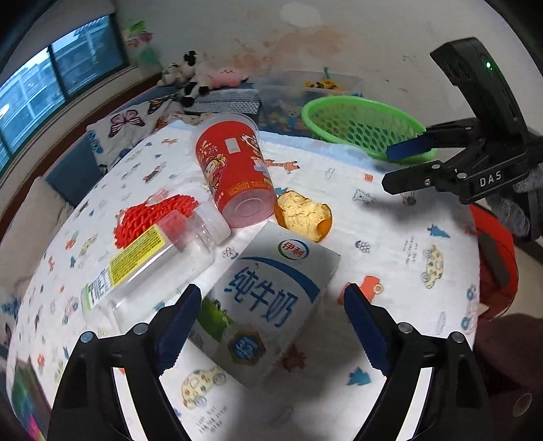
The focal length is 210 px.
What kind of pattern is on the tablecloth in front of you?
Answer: Small colourful cartoon animals on white
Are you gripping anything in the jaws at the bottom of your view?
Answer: No, the jaws are open and don't appear to be gripping anything.
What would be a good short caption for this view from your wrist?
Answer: Gripper over a cluttered, patterned table
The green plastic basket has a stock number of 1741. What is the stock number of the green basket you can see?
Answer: The green basket's stock number is 1741.
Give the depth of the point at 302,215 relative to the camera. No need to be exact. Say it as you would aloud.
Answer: One hundred eighty-six millimetres.
